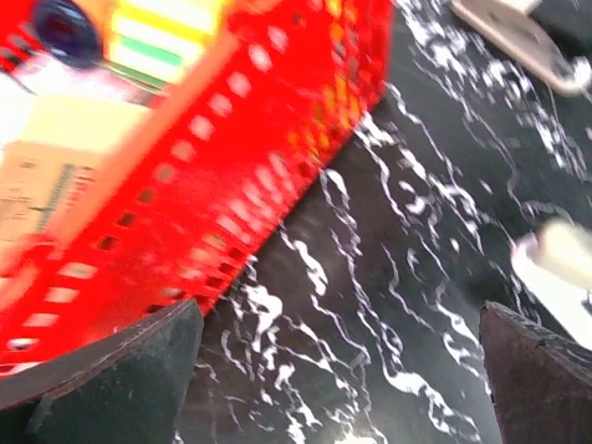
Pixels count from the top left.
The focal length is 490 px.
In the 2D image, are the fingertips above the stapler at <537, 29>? No
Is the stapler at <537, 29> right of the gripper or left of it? Right
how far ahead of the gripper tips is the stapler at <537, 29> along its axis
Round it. 33cm
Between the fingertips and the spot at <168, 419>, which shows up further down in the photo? The spot at <168, 419>
